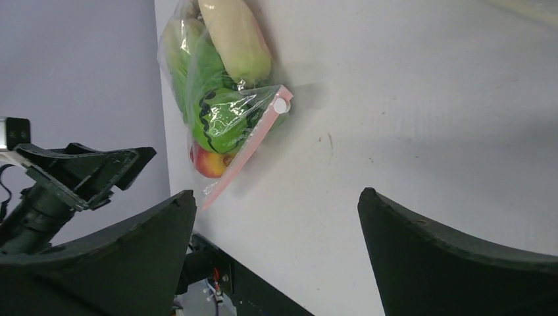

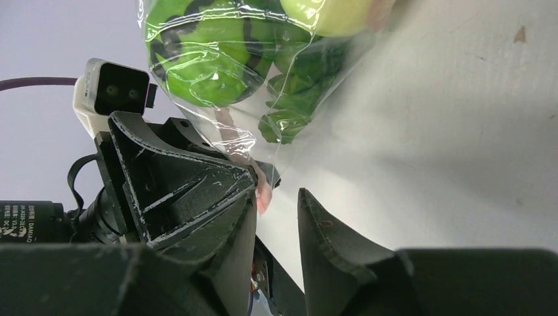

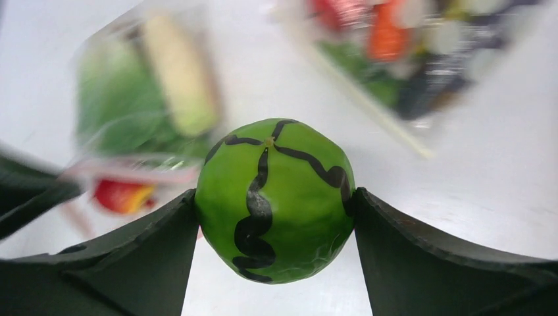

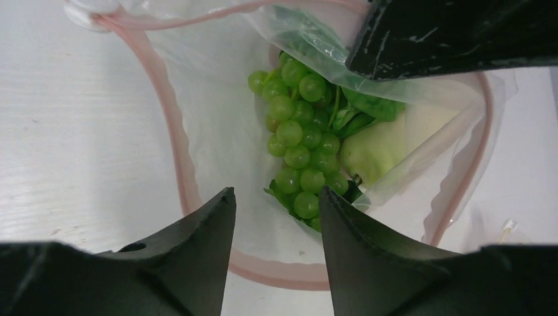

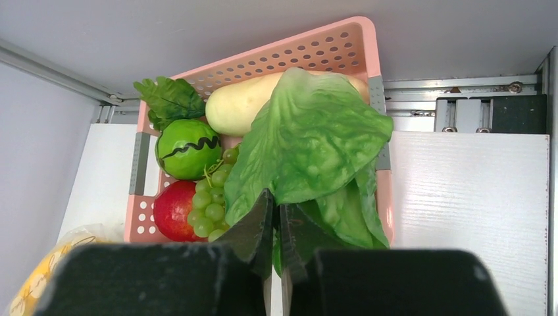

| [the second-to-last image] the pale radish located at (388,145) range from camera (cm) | 23.5 |
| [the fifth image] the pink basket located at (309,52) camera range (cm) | 28.8 |
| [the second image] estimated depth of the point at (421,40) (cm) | 12.7 |
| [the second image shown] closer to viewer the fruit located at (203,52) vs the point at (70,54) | fruit located at (203,52) |
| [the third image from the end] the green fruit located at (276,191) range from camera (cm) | 10.9 |
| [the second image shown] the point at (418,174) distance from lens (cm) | 14.0 |
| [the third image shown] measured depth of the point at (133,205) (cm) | 32.7 |
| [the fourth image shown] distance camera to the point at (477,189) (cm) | 33.5 |
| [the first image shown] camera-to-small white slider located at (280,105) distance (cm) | 28.4 |
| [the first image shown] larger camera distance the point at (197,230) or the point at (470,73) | point at (197,230) |
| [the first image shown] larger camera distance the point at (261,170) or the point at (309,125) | point at (261,170) |
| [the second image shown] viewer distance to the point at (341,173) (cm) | 19.8 |
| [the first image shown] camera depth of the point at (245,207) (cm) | 48.4 |
